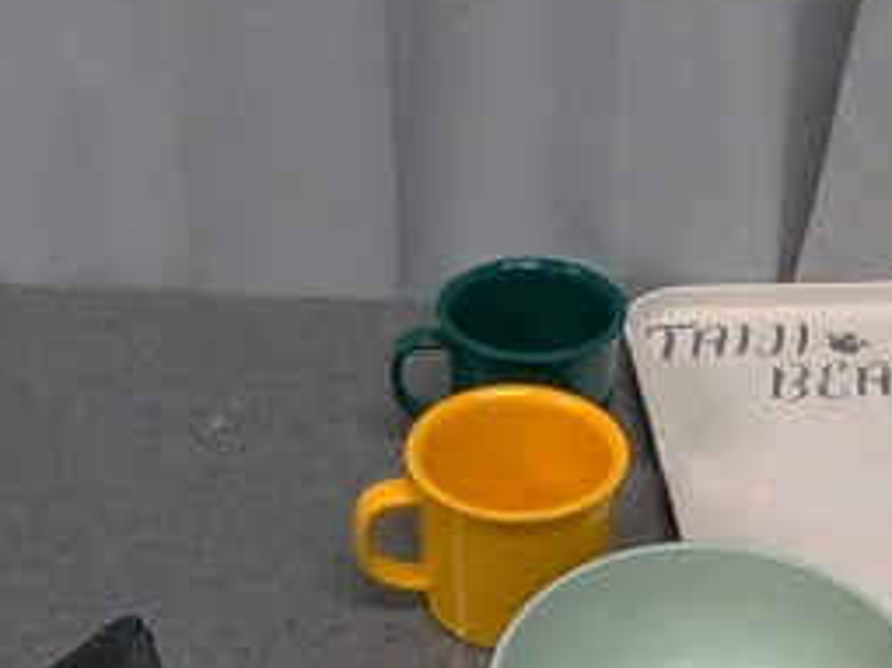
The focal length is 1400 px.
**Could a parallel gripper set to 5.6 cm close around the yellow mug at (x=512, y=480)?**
No.

